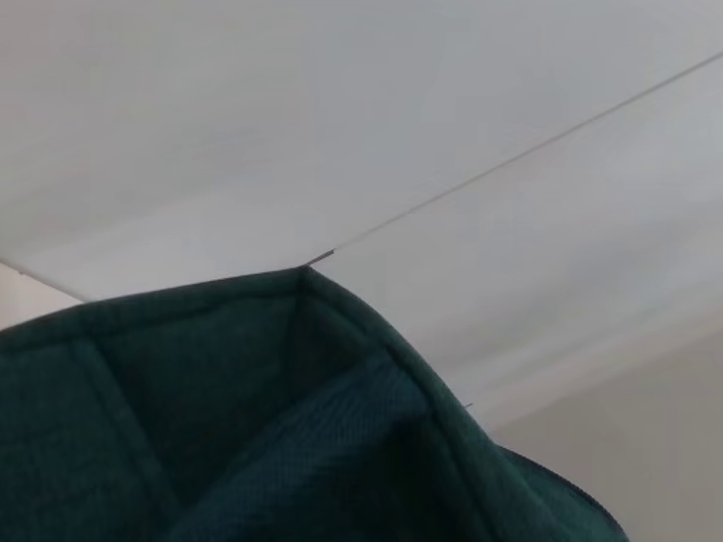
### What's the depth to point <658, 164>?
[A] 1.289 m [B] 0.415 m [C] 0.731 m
[C] 0.731 m

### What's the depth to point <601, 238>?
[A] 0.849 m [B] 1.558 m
[A] 0.849 m

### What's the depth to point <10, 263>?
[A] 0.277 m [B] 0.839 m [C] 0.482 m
[C] 0.482 m

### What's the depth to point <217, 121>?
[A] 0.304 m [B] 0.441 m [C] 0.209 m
[B] 0.441 m

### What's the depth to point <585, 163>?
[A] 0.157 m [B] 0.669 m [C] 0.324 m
[B] 0.669 m

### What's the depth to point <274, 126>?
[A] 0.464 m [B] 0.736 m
[A] 0.464 m

